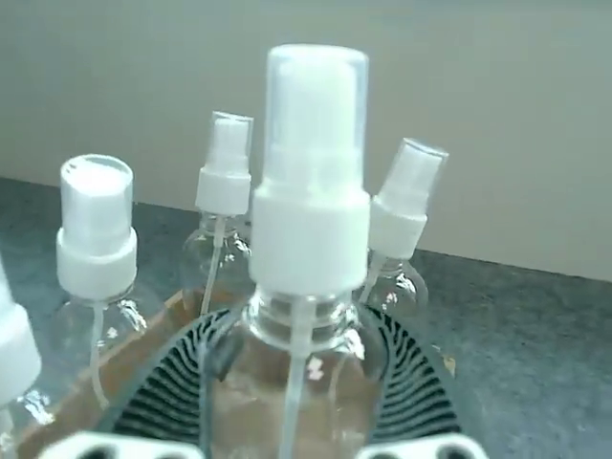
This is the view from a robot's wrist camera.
Distance of the point at <506, 95> from camera < 0.2 meters? Reply YES or NO.
NO

Which is at a greater distance from the camera, the point at <481, 390> or the point at <424, 115>?
the point at <424, 115>

From where this photo was taken, how far away is the point at <542, 249>? (Unit: m) No need to be exact.
approx. 0.36 meters

How far off is the point at <37, 282> from whoever took this picture? (Unit: m) No need to be exact.
approx. 0.32 meters

How far is the point at <46, 193> from me, looking through this camera? (Unit: m) No need to be exact.
approx. 0.47 meters

How much is the distance from the point at <481, 390> to the point at <46, 193>? (Unit: m) No need to be exact.
approx. 0.46 meters

